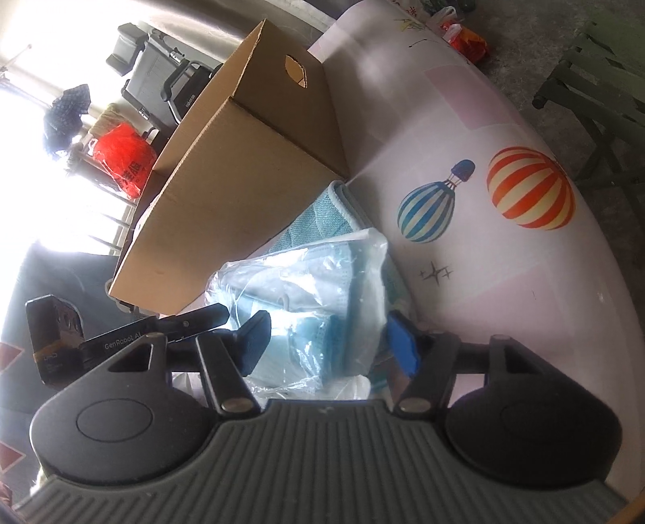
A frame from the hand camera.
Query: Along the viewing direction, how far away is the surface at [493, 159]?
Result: ~167 millimetres
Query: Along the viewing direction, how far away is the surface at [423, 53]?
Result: ~254 millimetres
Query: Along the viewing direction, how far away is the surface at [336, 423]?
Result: ~58 millimetres
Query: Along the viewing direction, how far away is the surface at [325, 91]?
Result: ~338 millimetres
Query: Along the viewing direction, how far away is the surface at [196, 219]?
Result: ~276 millimetres
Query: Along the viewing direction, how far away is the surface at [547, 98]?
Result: ~325 millimetres
